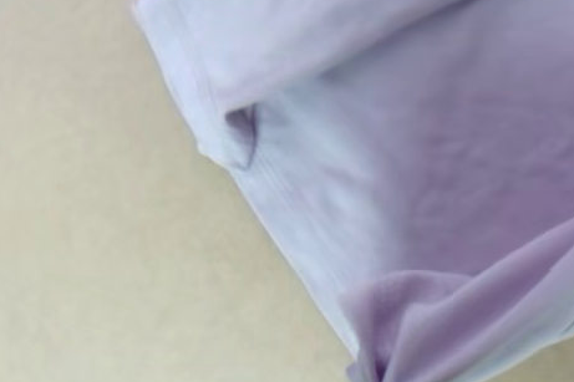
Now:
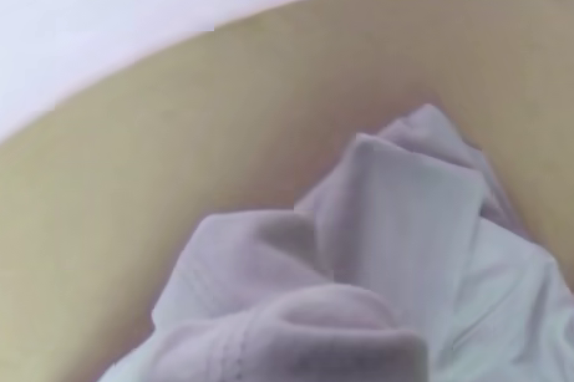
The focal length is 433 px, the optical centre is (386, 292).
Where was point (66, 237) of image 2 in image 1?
out of view
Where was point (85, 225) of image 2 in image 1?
out of view
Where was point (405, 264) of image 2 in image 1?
out of view
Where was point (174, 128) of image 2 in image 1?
out of view
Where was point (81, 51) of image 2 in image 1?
out of view
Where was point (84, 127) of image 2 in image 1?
out of view
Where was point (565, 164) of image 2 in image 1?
out of view
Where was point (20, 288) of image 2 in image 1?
out of view
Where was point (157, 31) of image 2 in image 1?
out of view
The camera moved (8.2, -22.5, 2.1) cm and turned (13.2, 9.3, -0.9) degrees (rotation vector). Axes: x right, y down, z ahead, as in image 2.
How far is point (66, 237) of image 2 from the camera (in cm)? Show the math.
Match in image 1: out of view, so can't triangulate
Depth ≈ 20.8 cm
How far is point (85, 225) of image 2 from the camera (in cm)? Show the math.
Match in image 1: out of view, so can't triangulate
Depth ≈ 21.2 cm
